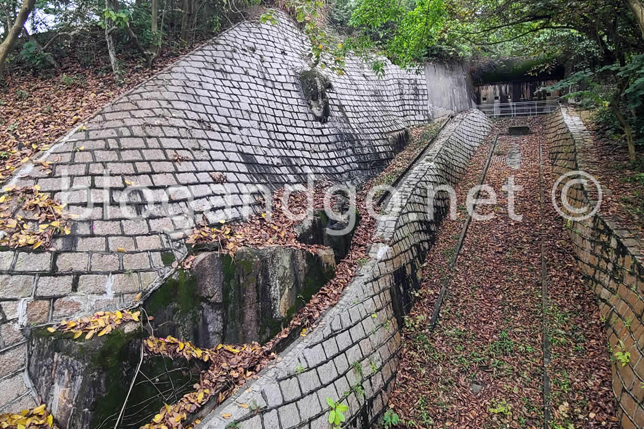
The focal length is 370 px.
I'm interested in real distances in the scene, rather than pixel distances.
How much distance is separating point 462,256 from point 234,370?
4.85 metres

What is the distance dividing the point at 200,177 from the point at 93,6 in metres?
5.64

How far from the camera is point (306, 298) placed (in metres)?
4.87

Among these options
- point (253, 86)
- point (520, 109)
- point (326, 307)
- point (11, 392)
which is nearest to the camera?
point (11, 392)

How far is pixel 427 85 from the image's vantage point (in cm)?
1486

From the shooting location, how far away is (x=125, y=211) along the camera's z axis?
4212 mm

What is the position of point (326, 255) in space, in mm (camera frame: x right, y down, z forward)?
(70, 570, 5291)

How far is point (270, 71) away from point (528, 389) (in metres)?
7.40

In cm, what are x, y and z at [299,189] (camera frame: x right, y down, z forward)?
(-38, -45, 656)

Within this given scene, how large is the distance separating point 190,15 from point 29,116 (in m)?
4.05

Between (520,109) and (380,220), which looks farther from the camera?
(520,109)

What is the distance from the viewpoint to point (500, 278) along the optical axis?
250 inches

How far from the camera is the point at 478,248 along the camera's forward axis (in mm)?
7227

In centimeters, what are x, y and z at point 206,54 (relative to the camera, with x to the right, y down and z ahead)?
(-222, -309, 719)

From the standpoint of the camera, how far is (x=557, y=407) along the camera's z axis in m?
4.35

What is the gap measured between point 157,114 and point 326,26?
32.2 feet

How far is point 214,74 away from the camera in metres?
6.86

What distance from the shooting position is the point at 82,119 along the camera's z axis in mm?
5325

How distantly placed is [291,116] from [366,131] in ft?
10.1

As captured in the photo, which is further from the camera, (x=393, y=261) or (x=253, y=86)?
(x=253, y=86)

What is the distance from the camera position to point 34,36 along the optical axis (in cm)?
773

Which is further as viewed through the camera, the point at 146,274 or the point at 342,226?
the point at 342,226

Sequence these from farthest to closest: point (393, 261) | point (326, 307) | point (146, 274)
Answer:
point (393, 261)
point (326, 307)
point (146, 274)
